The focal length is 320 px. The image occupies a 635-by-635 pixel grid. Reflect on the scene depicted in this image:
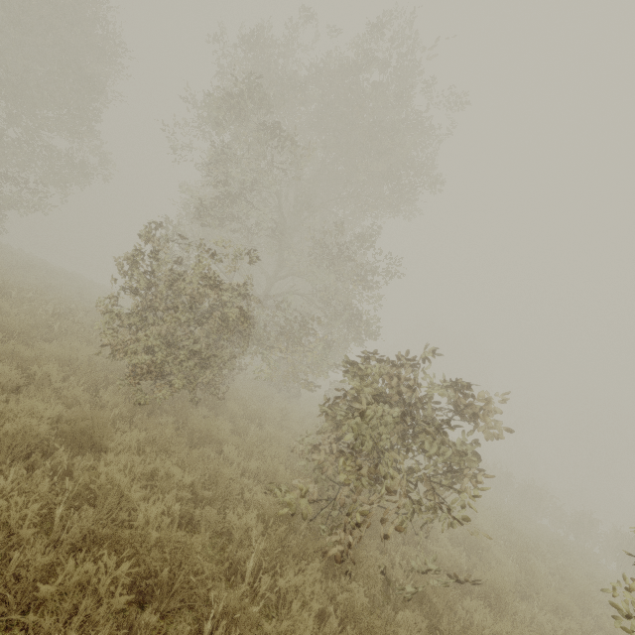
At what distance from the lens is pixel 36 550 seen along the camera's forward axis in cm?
271

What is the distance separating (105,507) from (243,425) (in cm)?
491

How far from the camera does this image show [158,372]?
6.72 meters

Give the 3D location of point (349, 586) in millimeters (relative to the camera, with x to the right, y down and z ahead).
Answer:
(417, 3483, 4105)

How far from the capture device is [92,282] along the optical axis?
1105 inches

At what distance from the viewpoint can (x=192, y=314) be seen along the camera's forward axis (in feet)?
21.9

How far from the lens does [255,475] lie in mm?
6316

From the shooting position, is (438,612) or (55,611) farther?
(438,612)

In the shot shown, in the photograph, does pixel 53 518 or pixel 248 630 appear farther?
pixel 53 518

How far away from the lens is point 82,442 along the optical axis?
4.69 m

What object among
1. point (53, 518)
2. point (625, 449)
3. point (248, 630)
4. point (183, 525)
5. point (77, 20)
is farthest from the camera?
point (625, 449)

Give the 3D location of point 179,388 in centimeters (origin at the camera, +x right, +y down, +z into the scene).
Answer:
(-284, 145, 651)

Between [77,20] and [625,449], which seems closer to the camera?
[77,20]

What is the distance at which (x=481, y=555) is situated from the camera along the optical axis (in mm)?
7312

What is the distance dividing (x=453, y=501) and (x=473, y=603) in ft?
6.40

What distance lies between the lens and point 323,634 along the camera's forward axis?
3402 mm

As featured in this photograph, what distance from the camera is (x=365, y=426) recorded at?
4.68 m

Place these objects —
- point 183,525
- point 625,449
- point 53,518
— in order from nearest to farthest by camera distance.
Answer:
point 53,518 < point 183,525 < point 625,449

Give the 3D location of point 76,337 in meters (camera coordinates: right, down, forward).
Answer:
(-6.63, 0.56, 8.75)

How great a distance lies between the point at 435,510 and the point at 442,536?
3377mm

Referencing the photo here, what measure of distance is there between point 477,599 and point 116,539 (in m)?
6.12

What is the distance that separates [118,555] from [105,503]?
923 millimetres
